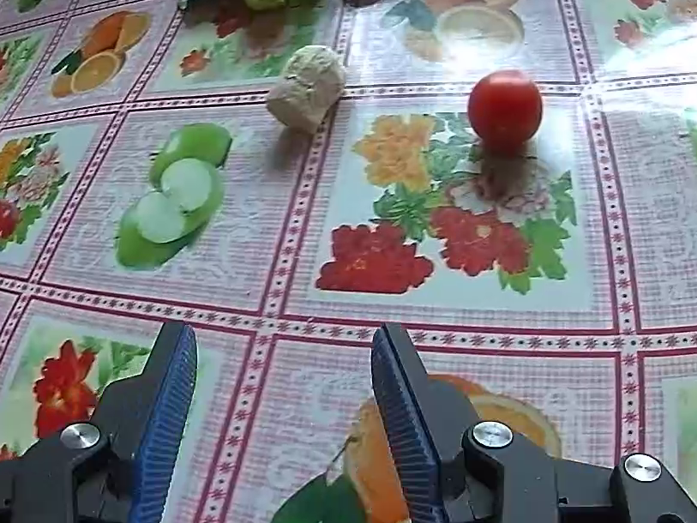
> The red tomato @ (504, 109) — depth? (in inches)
I'd say 7.4 inches.
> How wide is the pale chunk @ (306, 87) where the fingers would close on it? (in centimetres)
That'd be about 2.8 centimetres.
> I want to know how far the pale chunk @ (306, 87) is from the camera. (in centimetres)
I'd say 22.8 centimetres.
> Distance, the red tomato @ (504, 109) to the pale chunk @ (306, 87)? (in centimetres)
Somewhere around 8.6 centimetres.
